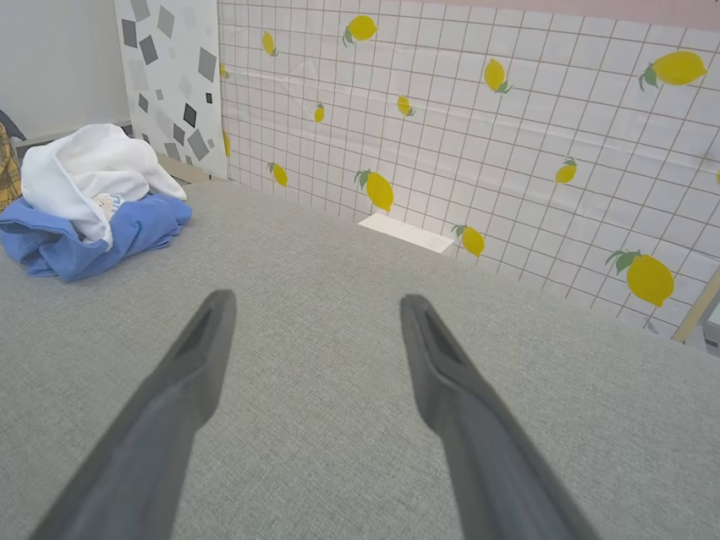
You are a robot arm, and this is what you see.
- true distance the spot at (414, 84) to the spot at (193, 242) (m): 0.676
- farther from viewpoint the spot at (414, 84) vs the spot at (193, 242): spot at (414, 84)
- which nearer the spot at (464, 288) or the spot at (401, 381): spot at (401, 381)
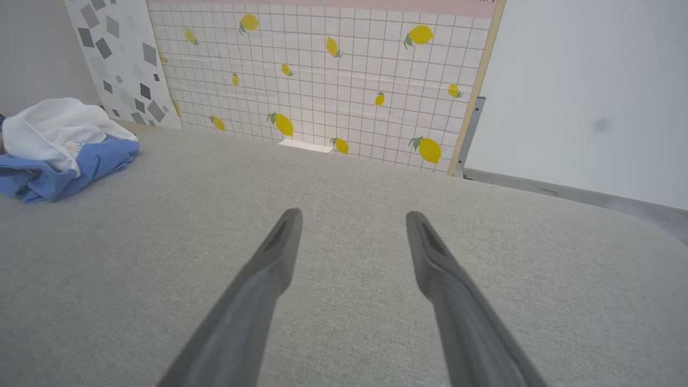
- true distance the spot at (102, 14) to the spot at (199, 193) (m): 1.334
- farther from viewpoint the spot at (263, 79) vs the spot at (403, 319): spot at (263, 79)
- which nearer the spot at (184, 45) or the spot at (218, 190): spot at (218, 190)
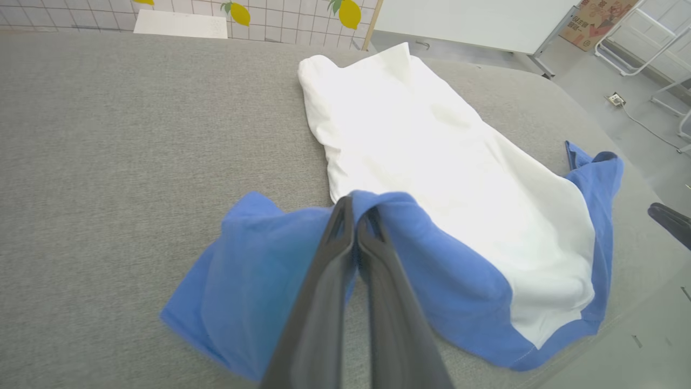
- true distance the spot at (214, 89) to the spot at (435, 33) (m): 1.246
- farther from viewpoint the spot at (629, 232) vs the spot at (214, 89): spot at (629, 232)
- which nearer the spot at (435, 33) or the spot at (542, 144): spot at (542, 144)
